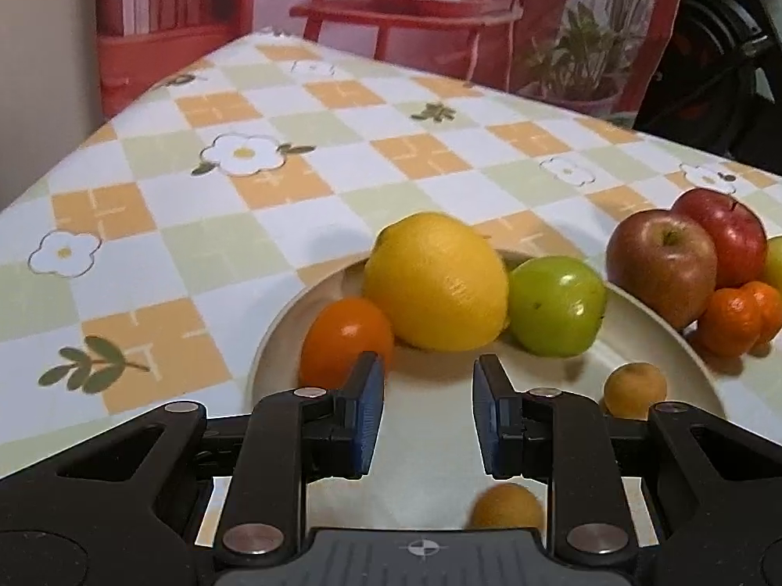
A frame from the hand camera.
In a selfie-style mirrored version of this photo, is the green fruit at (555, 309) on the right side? no
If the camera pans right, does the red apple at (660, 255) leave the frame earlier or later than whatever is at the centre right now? later
